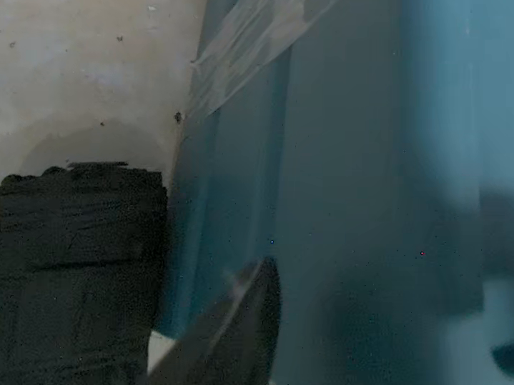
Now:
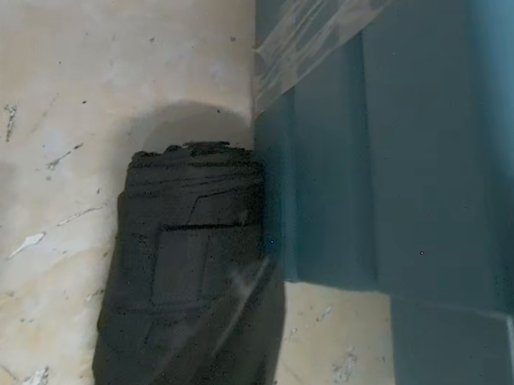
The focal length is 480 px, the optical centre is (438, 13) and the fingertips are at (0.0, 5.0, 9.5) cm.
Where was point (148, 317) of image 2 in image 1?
[4, 382]
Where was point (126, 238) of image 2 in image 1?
out of view
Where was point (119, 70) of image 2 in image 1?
out of view
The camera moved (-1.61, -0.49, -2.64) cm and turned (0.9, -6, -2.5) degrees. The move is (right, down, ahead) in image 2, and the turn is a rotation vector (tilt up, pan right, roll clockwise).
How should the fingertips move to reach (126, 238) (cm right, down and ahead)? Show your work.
In image 1: out of view, so can't triangulate
Depth ≈ 22.4 cm
Right of the camera ≈ -14.6 cm
Down from the camera ≈ 9.9 cm
From the fingertips = (right, down, depth) − fingertips = (-14.6, 9.9, 22.4) − (0.0, 5.0, 9.5) = (-14.6, 4.9, 12.9) cm
Between the fingers? no
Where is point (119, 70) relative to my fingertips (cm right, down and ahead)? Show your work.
In image 1: out of view, so can't triangulate
Depth ≈ 26.6 cm
Right of the camera ≈ -17.7 cm
Down from the camera ≈ 2.9 cm
From the fingertips = (right, down, depth) − fingertips = (-17.7, 2.9, 26.6) − (0.0, 5.0, 9.5) = (-17.7, -2.1, 17.1) cm
Between the fingers? no
